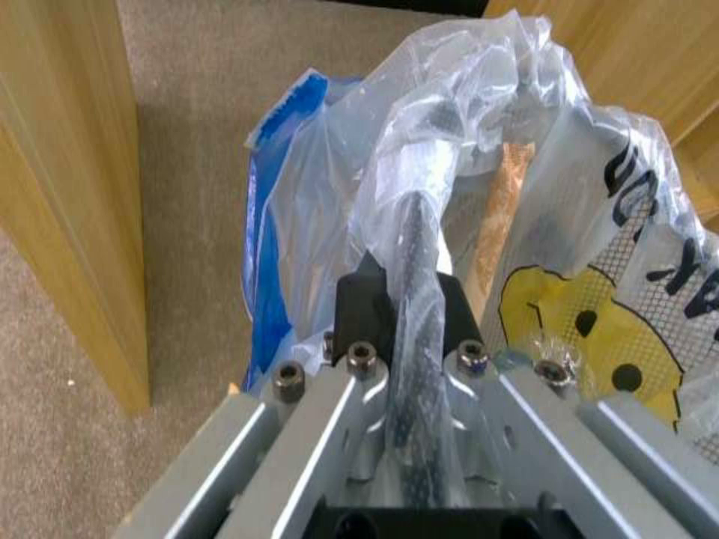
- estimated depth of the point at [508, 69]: 14.2 cm
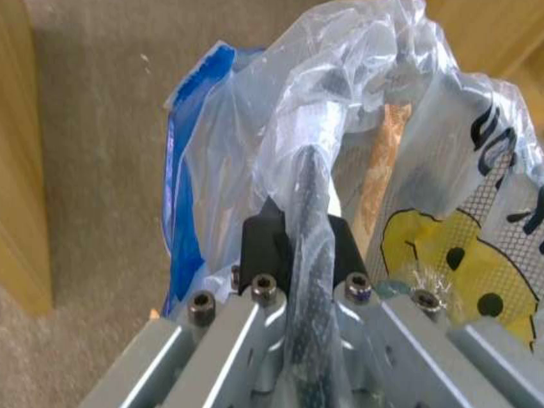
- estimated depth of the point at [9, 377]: 35.0 cm
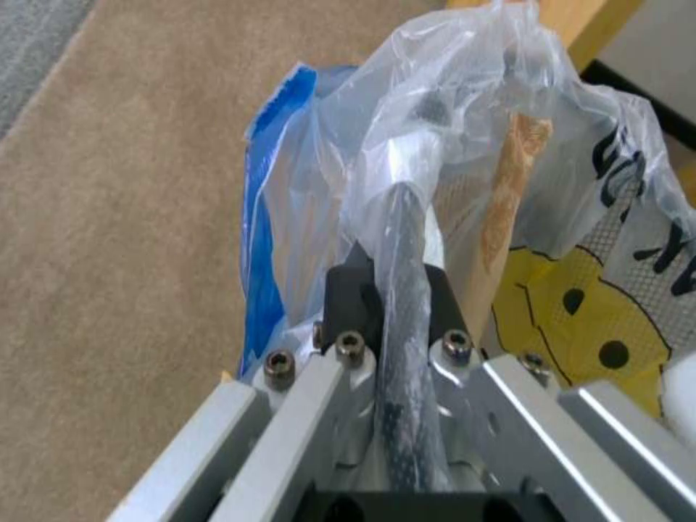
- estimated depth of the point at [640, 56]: 89.4 cm
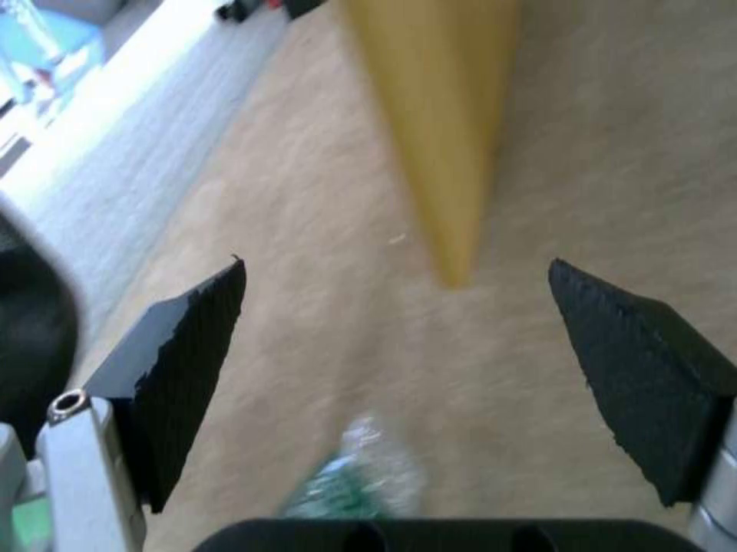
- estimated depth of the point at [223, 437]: 36.8 cm
